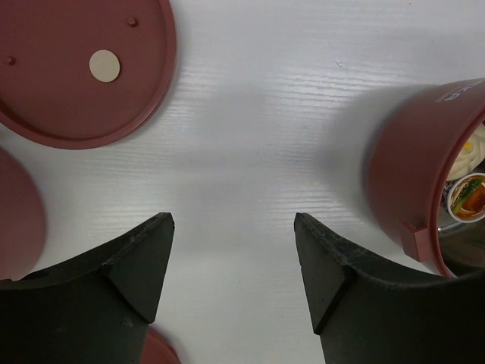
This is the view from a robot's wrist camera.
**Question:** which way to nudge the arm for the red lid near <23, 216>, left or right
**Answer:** left

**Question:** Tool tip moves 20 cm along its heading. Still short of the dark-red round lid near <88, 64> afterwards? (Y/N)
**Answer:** N

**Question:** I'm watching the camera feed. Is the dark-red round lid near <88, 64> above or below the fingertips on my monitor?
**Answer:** above

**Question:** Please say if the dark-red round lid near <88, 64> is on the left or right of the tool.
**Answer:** left

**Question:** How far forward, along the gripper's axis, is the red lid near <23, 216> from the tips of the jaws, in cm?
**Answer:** 3.6 cm

